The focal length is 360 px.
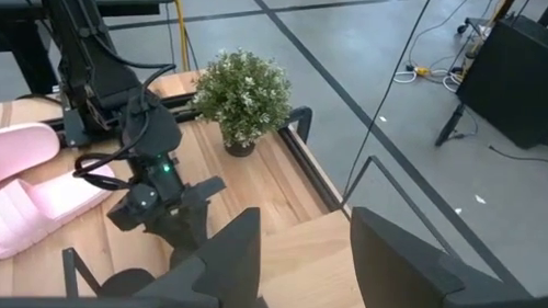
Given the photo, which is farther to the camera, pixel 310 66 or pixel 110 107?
pixel 310 66

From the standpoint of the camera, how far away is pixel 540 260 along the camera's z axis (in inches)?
64.56

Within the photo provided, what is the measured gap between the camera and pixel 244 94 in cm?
60.2

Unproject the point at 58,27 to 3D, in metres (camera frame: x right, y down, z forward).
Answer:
(-0.288, -0.169, 0.473)

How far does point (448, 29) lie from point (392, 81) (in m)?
1.195

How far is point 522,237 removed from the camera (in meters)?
1.712

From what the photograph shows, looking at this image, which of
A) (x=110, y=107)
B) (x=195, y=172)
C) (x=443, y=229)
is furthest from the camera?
(x=443, y=229)

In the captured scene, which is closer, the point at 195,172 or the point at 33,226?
the point at 33,226

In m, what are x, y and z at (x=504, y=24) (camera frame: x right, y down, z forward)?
(1.306, -0.732, 1.986)

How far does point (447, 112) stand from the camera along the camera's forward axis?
2.340 metres

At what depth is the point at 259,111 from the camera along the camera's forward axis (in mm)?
618

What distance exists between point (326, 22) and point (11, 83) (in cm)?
234.7

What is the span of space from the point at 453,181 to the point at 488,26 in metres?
1.664

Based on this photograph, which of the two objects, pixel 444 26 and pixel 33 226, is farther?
pixel 444 26

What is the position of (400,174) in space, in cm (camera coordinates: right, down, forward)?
(68.6, 11.3, 191.6)

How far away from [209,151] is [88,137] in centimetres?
24.6

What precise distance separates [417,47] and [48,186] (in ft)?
9.727

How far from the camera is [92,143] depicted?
0.724m

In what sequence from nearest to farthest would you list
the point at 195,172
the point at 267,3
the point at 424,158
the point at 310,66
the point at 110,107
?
1. the point at 110,107
2. the point at 195,172
3. the point at 424,158
4. the point at 310,66
5. the point at 267,3

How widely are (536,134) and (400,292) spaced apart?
2500mm

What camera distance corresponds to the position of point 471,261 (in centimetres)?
159.6

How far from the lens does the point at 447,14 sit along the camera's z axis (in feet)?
11.232

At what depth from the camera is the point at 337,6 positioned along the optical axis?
3.320 metres
